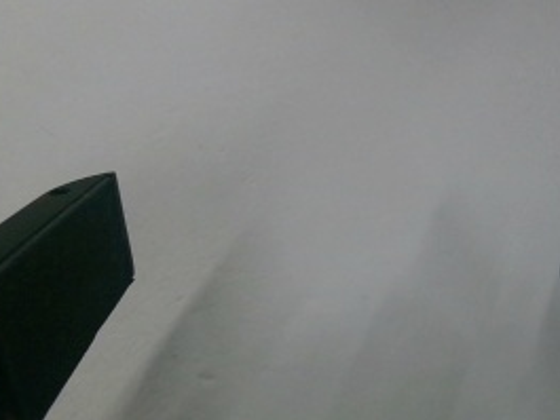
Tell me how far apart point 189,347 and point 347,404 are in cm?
4.2

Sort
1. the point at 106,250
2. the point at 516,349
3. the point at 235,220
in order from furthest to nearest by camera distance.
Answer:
the point at 235,220, the point at 516,349, the point at 106,250

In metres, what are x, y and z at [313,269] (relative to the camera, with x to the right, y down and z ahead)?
(0.010, 0.016, 0.126)

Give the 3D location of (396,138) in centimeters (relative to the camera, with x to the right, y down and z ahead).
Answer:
(3.8, -2.3, 14.7)

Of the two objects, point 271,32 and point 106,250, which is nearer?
point 106,250

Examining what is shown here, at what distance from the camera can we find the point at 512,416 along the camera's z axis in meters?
0.104

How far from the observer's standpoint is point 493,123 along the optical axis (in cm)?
14.7

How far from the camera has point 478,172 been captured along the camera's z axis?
0.453ft

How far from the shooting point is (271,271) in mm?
127

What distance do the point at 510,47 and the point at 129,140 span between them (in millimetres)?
141

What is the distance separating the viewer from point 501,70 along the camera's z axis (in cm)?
15.9

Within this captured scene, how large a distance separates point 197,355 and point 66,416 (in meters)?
0.033

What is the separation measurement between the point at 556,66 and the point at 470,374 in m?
0.118

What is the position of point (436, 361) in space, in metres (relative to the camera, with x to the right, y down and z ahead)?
(0.039, 0.038, 0.112)

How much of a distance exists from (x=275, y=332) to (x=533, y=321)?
0.067 meters

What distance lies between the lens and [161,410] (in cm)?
11.2

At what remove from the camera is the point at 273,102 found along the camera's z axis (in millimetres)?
158

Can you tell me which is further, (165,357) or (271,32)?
(271,32)

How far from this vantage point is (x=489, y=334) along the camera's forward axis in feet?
0.373

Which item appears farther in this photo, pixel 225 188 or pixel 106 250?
pixel 225 188

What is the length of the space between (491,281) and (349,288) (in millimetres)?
39

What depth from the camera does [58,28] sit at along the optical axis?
0.608 feet

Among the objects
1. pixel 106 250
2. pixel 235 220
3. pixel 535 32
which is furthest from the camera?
pixel 535 32
